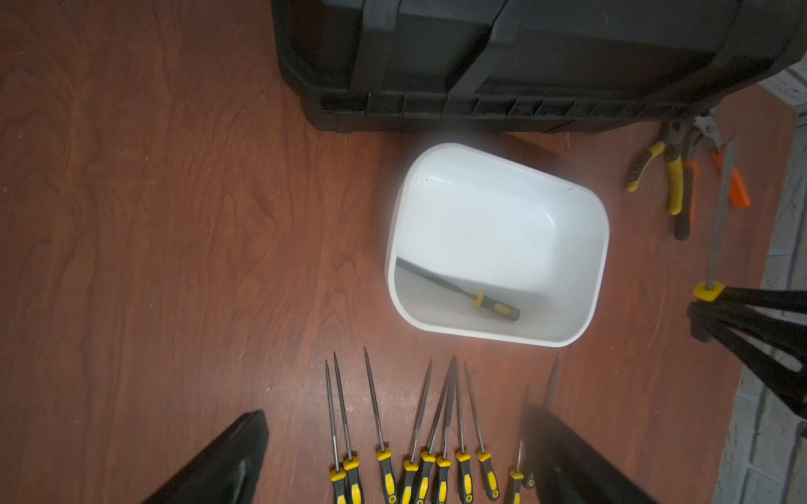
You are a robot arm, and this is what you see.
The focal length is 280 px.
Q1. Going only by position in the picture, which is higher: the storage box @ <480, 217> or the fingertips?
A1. The storage box @ <480, 217>.

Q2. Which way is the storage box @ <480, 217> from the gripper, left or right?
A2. Right.

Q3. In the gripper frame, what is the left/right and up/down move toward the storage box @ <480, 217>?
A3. 10.0 cm right and 2.4 cm down.

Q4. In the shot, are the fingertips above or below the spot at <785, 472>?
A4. Above.

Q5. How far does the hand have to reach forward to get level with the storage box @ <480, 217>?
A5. 26.3 cm.

